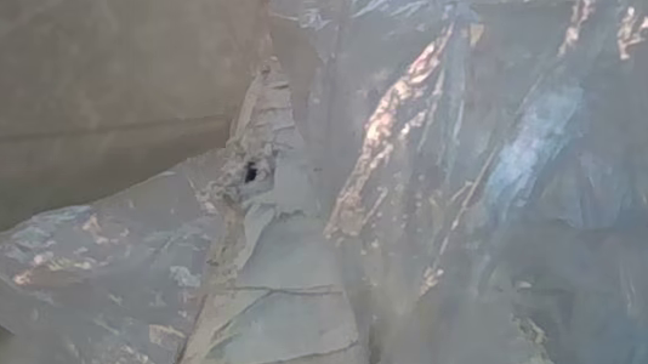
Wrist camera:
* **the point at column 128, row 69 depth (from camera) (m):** 1.087
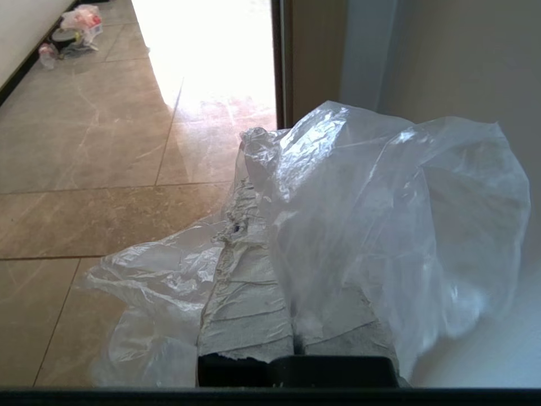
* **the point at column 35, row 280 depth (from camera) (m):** 0.876
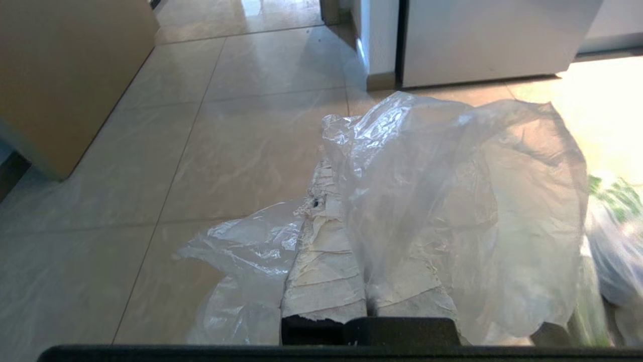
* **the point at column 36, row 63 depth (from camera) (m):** 1.061
